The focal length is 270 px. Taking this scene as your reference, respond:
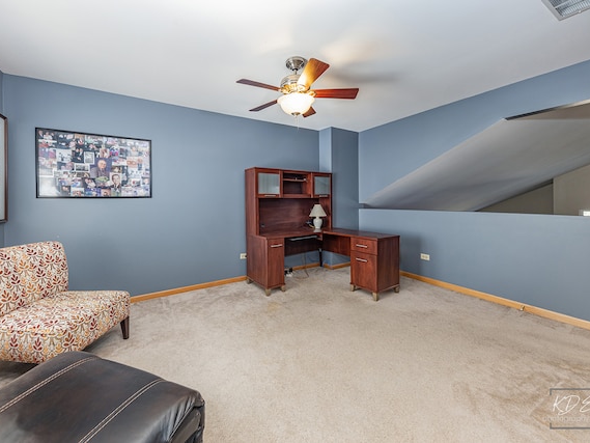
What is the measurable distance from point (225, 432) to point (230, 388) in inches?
13.3

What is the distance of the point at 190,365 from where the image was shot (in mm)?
2001

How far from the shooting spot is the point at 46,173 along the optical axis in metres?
2.72

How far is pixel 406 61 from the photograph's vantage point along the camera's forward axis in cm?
254

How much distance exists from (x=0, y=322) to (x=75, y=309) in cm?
39

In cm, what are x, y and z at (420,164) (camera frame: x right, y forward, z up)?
(185, 405, 85)

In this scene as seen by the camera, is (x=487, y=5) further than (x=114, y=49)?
No

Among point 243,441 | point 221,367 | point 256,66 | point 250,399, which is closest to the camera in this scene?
point 243,441

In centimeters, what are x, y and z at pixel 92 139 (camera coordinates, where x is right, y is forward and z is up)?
(-229, 293, 93)

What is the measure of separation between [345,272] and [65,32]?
4333mm

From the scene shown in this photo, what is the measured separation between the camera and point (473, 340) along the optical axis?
94.8 inches

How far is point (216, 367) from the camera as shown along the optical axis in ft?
6.52

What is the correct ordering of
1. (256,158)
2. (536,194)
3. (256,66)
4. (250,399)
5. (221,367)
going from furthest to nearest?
(536,194), (256,158), (256,66), (221,367), (250,399)

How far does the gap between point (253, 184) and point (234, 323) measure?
6.20ft

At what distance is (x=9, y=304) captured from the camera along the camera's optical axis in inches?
72.6

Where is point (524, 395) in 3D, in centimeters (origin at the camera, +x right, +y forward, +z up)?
(144, 175, -110)

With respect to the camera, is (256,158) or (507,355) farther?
(256,158)

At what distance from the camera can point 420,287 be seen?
3777 millimetres

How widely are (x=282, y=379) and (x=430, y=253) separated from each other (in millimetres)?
3026

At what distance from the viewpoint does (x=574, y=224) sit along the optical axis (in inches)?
110

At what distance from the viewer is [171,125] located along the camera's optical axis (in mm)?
3424

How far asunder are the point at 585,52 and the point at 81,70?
461cm
